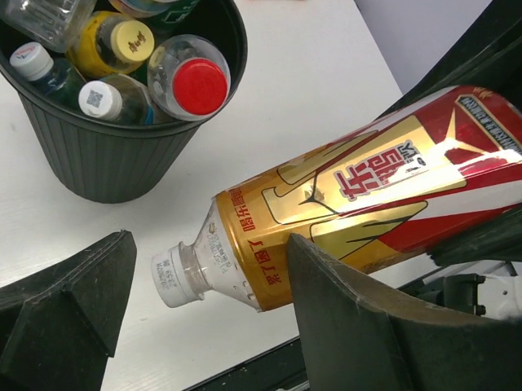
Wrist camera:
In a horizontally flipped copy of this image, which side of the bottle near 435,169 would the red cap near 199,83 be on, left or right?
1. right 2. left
1.
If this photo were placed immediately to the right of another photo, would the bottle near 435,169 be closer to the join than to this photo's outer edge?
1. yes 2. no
2.
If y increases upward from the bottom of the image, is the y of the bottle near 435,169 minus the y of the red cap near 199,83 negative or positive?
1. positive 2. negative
2.
